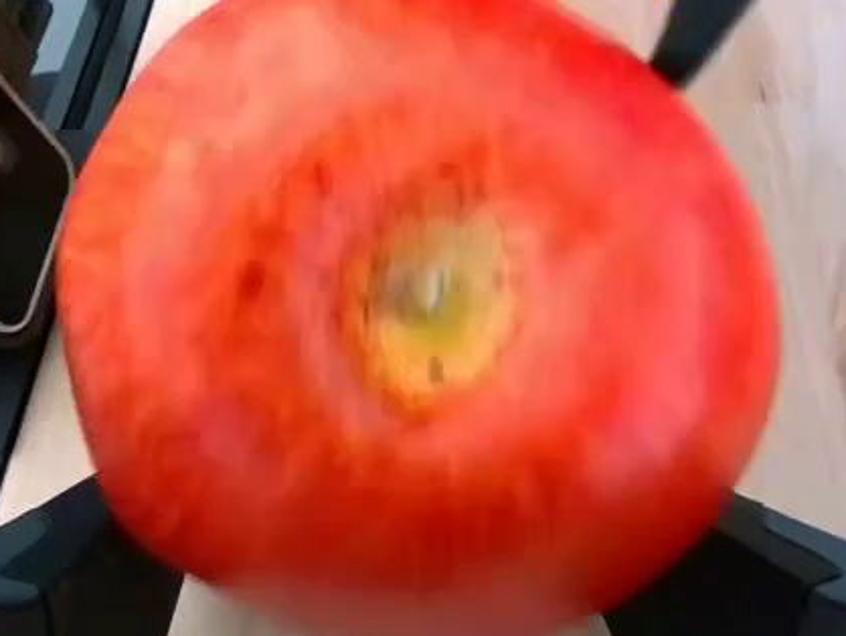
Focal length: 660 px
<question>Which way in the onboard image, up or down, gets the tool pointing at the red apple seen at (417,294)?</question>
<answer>Up.</answer>
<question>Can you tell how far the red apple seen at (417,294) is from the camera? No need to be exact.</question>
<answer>0.06 m.</answer>
